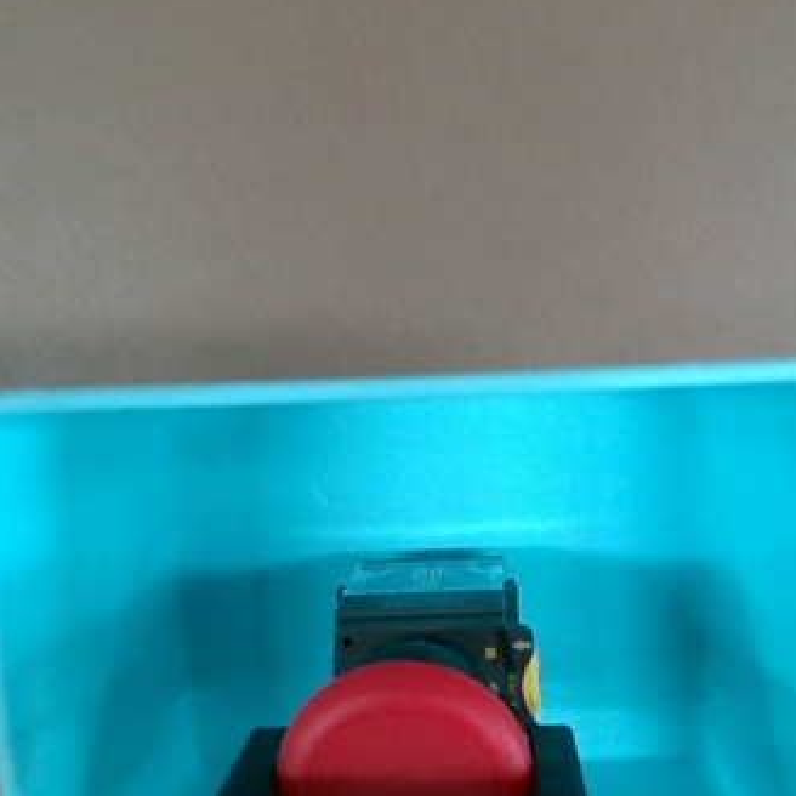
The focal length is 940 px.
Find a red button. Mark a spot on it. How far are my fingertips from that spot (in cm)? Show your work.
Where the fingertips would meet: at (412, 781), depth ≈ 16.4 cm
Red button: at (406, 782), depth ≈ 13.4 cm
Forward = object depth - fingertip depth = 13.4 - 16.4 = -3.0 cm
Right of the fingertips ≈ 0.1 cm
Down from the fingertips ≈ -1.1 cm
Distance = √(forward² + right² + down²) = √((-3.0)² + 0.1² + (-1.1)²) = 3.2 cm
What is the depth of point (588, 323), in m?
0.218
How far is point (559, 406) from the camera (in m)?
0.222
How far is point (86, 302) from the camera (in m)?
0.219
